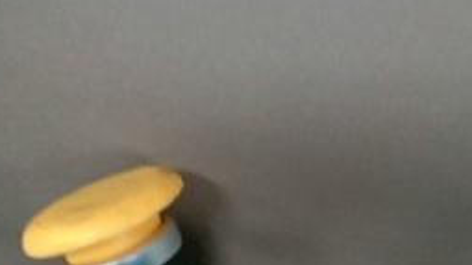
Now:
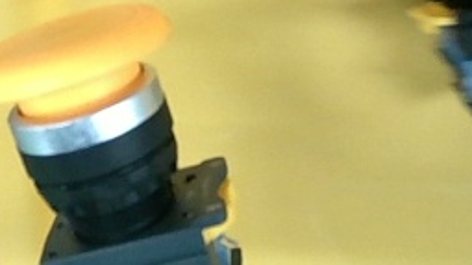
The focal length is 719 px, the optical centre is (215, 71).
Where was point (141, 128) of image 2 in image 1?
moved
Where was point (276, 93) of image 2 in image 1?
out of view
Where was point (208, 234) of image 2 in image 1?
moved
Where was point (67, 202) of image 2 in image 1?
moved
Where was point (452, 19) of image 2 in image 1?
moved
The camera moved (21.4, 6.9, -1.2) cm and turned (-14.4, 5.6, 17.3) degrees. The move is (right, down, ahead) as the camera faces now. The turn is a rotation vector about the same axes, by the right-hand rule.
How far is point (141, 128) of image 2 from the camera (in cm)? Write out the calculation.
Match in image 1: it moved, so can't triangulate
Depth by eye: about 12.4 cm
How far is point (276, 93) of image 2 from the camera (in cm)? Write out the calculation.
Match in image 1: out of view, so can't triangulate
Depth by eye: about 22.9 cm
